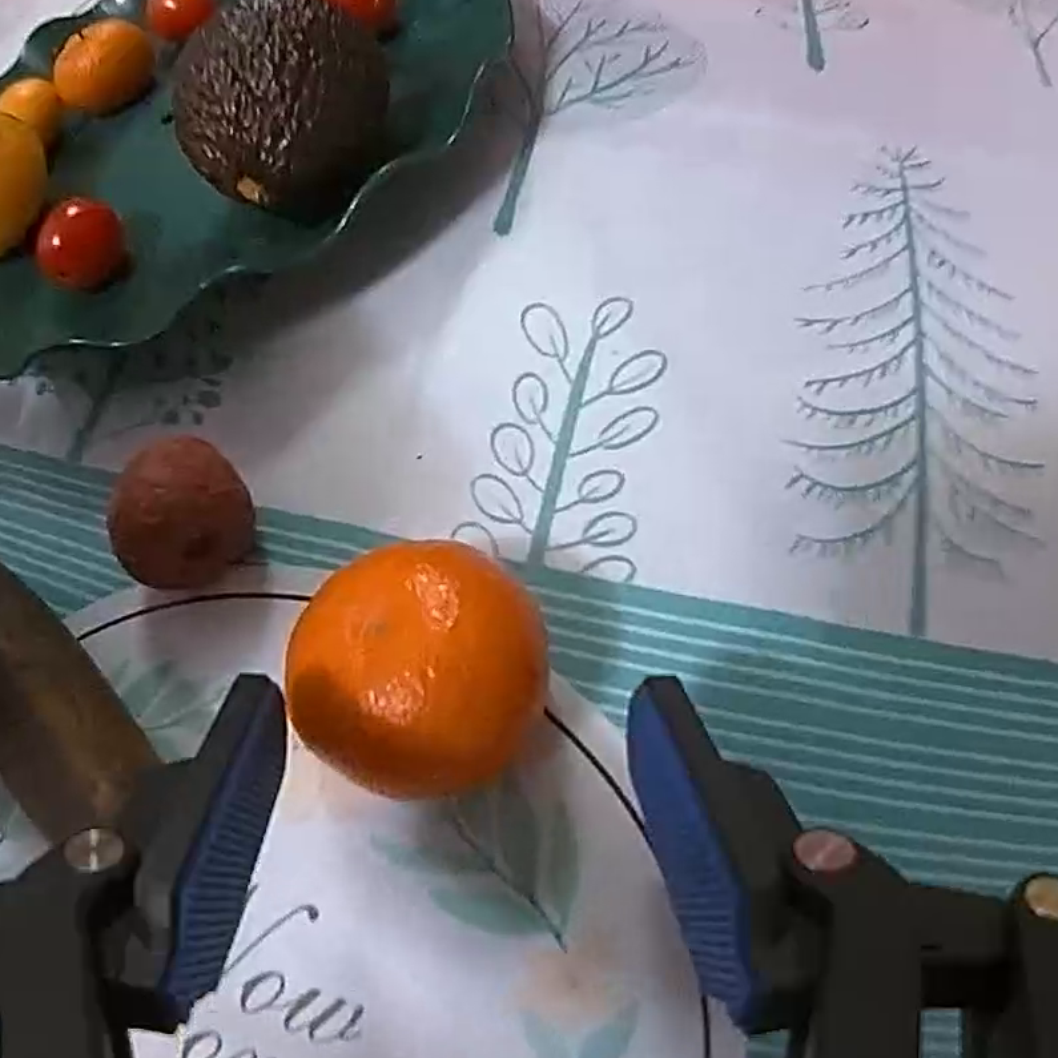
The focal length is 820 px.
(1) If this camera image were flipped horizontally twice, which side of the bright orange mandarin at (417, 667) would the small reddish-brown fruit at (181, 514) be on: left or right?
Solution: left
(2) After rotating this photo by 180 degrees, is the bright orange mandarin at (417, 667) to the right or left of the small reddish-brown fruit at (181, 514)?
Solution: left
